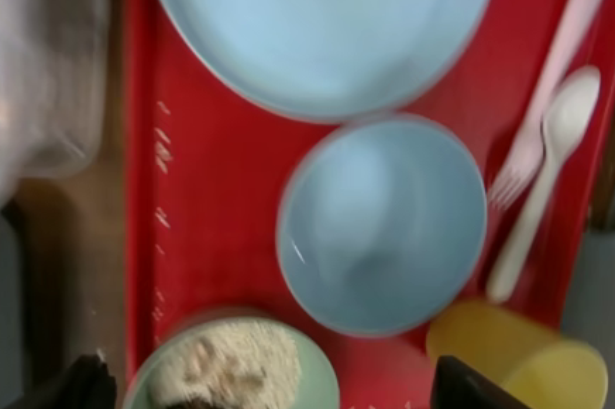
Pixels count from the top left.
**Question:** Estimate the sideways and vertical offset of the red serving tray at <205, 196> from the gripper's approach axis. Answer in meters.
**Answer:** Left by 0.038 meters / down by 0.032 meters.

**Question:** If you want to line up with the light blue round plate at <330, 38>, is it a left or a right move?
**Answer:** Right.

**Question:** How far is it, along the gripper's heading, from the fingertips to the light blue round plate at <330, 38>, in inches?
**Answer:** 7.9 inches.

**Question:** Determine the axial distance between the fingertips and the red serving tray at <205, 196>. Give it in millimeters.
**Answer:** 169 millimeters.

